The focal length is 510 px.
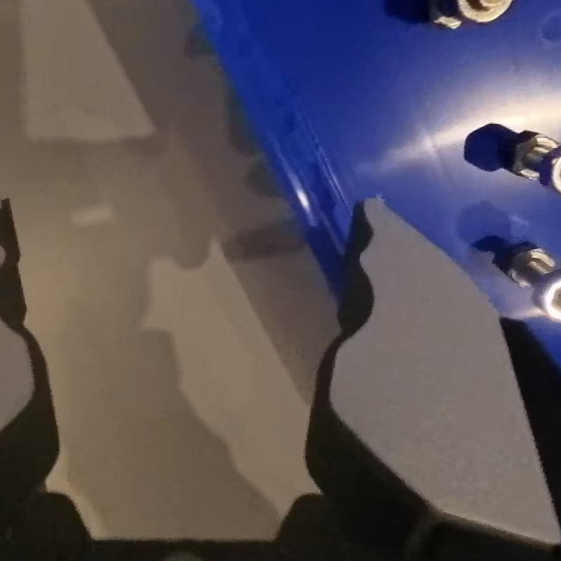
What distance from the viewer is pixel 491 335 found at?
0.308ft

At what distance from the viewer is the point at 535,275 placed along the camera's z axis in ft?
0.732

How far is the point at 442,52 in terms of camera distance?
0.649 ft

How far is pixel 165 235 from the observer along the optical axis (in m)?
0.224

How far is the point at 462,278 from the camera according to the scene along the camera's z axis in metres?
0.106

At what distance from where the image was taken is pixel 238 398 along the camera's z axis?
0.262 m

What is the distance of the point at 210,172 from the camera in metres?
0.214

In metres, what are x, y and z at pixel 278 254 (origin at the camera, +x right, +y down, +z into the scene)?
(-0.004, -0.013, 0.232)

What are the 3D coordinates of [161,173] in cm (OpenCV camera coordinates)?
(-5.3, -4.8, 21.2)

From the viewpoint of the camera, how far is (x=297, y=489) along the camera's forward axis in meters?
0.286

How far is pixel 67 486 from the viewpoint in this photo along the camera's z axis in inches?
11.02
